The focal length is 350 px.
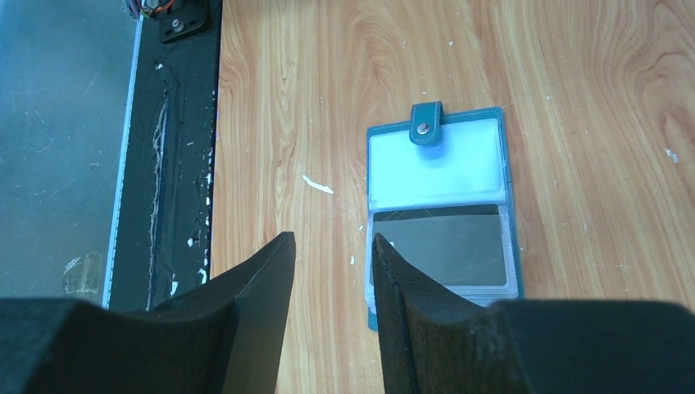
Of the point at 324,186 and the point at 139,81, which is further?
the point at 139,81

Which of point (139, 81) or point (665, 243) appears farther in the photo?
point (139, 81)

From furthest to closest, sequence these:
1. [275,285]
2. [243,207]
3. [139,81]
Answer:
[139,81] > [243,207] > [275,285]

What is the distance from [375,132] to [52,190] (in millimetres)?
410

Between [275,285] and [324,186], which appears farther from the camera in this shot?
[324,186]

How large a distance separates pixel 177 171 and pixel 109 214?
96 mm

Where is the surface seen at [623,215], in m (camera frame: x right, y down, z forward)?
(0.175, 0.013, 0.219)

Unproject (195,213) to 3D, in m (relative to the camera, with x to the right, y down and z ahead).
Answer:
(-0.145, 0.018, 0.343)

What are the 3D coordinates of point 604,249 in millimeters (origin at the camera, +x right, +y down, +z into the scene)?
(163, 34, 218)

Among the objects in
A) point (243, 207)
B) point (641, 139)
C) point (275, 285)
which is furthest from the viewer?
point (243, 207)

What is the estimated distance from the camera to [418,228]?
9.62 inches

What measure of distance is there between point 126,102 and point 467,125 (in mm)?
391

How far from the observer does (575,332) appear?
32 mm

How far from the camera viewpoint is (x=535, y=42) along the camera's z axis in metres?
0.266

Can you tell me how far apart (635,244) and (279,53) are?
0.331 metres

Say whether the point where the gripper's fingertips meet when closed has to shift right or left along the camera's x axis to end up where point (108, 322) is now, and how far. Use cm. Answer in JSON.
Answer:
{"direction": "left", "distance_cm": 2.0}

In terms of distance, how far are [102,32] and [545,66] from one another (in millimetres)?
542

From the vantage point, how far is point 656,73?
232 millimetres

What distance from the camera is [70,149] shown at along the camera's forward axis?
0.435 m

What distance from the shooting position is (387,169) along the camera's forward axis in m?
0.271

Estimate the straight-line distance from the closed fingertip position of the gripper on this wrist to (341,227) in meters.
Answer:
0.136

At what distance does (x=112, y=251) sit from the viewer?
0.365 metres

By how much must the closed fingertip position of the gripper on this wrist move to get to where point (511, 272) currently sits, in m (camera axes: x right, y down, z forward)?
(0.108, 0.028, 0.064)

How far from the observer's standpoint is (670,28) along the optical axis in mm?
236

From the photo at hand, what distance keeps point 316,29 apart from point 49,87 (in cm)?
41.2

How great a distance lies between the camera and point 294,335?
0.904ft

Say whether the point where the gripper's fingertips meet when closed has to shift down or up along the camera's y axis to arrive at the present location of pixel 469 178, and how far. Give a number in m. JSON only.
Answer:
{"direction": "up", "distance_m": 0.031}
